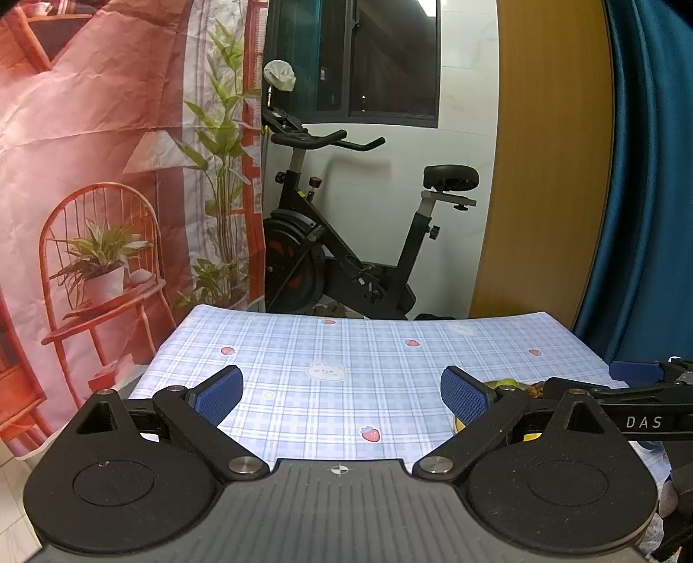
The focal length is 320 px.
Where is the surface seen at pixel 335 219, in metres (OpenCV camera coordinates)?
(-0.045, -0.373, 1.564)

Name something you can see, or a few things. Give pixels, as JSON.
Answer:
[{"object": "fruit", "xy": [505, 382]}]

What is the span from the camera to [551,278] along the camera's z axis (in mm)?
695

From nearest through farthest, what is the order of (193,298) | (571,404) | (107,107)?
(571,404) < (107,107) < (193,298)

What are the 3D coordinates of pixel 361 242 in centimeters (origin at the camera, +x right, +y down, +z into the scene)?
(7.7, -25.8, 155.0)

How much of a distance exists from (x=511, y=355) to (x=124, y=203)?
1.003 meters

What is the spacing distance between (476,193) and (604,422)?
4.474 ft

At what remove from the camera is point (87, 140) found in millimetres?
547

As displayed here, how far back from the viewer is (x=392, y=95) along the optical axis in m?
1.312

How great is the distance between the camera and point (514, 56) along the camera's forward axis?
0.528 m

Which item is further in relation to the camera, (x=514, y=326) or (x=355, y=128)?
(x=355, y=128)

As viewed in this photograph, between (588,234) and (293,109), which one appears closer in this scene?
(588,234)

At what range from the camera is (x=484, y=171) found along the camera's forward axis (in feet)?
3.932

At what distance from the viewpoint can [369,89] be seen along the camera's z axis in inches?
53.29

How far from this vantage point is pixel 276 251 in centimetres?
140.6

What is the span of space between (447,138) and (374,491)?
1.404 m

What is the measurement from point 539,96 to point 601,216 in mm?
319

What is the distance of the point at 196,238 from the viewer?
994mm
